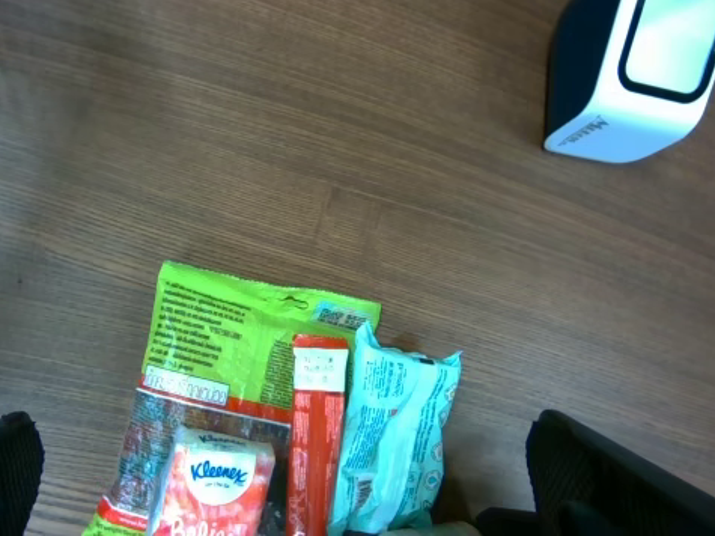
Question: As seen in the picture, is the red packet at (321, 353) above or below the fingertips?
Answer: above

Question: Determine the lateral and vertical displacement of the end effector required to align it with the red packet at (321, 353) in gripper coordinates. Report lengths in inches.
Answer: 0.8 in right, 4.0 in down

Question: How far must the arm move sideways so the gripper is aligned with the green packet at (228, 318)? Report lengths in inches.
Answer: 1.3 in left

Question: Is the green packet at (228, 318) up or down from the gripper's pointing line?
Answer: down

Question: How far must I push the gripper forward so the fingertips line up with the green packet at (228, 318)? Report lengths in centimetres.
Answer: roughly 17.3 cm

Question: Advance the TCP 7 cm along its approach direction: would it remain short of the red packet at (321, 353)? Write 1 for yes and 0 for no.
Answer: 1

